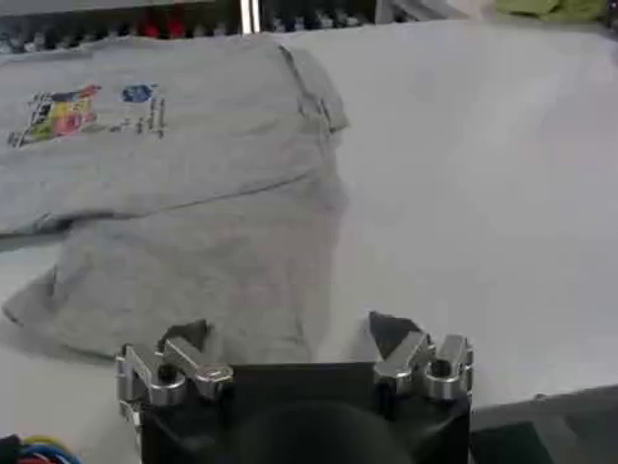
### How distant is the shirt seen at 189,203 from the counter seen at 502,227?
A) 22.9 centimetres
B) 39.6 centimetres
A

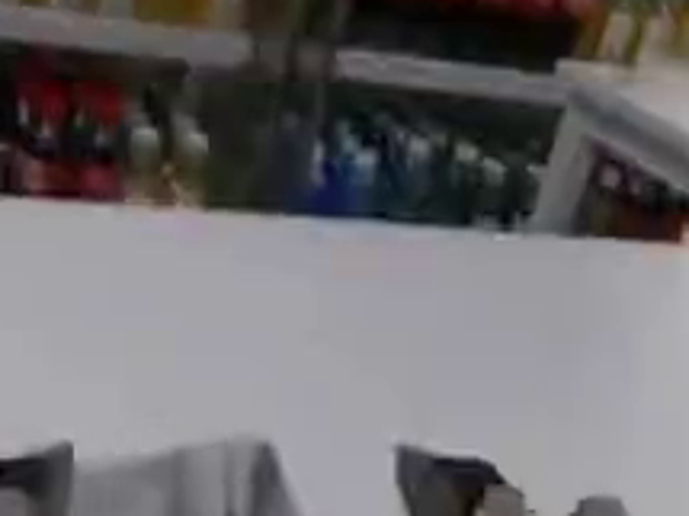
### How distant is the spot at 604,309 from the spot at 245,437?
A) 31.3 centimetres
B) 45.8 centimetres
A

